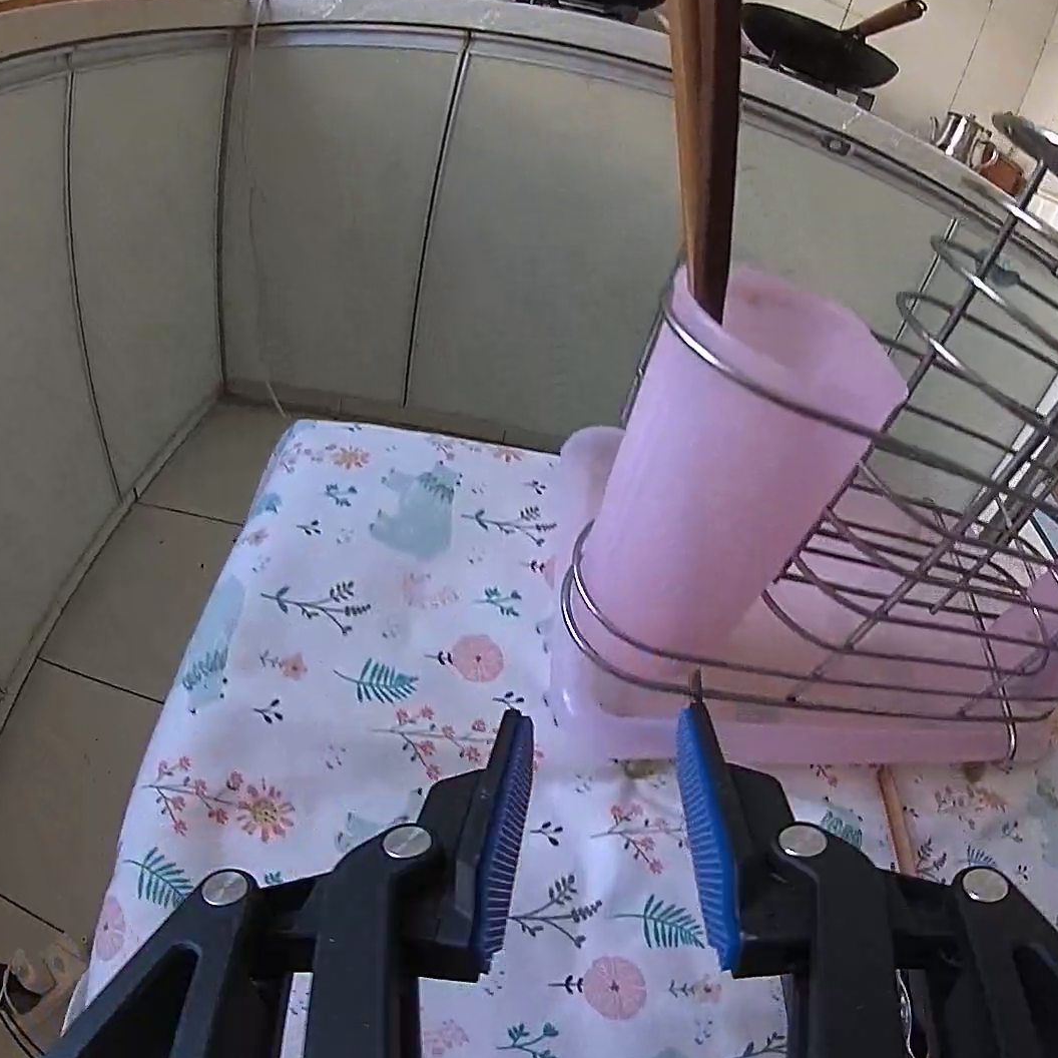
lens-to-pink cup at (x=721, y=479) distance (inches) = 5.6
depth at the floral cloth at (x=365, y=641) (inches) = 9.0
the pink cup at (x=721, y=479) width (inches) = 2.2
